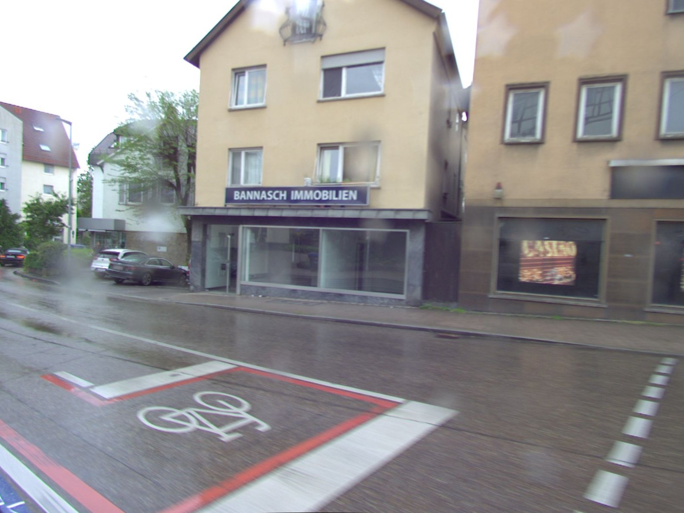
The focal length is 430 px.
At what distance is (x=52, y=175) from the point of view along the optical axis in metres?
53.5

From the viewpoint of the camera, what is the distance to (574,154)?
1130 cm

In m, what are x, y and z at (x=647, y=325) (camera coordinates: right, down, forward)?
(7.24, 1.60, 10.57)

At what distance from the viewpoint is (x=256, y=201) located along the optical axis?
14277 mm

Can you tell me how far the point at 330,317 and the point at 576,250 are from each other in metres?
6.65

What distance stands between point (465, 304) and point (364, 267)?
637 centimetres

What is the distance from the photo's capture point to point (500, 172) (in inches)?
469

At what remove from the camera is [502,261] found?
12.1 meters

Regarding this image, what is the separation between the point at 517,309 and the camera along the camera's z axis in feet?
38.8

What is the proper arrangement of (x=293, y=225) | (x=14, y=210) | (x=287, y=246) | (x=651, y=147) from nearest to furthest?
(x=651, y=147) < (x=293, y=225) < (x=287, y=246) < (x=14, y=210)

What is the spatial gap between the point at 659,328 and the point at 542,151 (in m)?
4.99

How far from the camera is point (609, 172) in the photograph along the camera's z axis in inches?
431

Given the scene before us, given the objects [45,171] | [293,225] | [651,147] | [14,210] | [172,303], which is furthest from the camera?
[45,171]

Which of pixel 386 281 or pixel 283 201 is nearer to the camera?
pixel 283 201

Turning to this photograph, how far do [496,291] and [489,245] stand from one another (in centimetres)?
124

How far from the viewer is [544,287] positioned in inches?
461

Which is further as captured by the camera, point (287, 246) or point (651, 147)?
point (287, 246)

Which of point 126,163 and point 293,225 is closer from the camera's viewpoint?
point 293,225

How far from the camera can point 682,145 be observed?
10.5 meters

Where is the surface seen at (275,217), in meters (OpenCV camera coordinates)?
(-2.18, -1.24, 13.77)

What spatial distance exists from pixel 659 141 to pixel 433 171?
568 cm

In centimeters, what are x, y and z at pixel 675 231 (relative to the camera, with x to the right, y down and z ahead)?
(801, -60, 1074)

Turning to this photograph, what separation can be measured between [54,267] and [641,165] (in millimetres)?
25359
